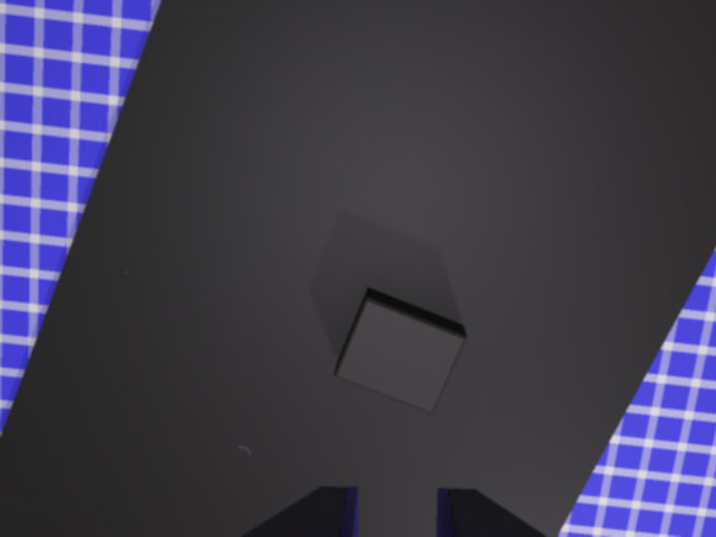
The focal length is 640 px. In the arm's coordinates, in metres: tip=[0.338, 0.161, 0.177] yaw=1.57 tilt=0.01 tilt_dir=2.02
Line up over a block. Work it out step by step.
Block: pixel (400, 351)
Spot straight below the gripper: (396, 329)
Gap right in the picture ~ 0.002 m
Gap up in the picture ~ -0.007 m
Picture right, in the arm's axes = (cos(yaw), sin(yaw)) = (cos(1.57), sin(1.57)) = (0.001, 1.000)
Picture up, in the arm's axes = (-sin(yaw), cos(yaw)) = (-1.000, 0.001)
Move = gap right * picture right + gap up * picture up = 0.002 * (0.001, 1.000) + (-0.007) * (-1.000, 0.001) = (0.007, 0.002) m
Target = tip + move = (0.338, 0.161) + (0.007, 0.002) = (0.345, 0.163) m
Distance to move = sqrt(0.007**2 + 0.002**2) = 0.007 m
Already lined up (within 0.02 m)? 0.007 < 0.02, so yes
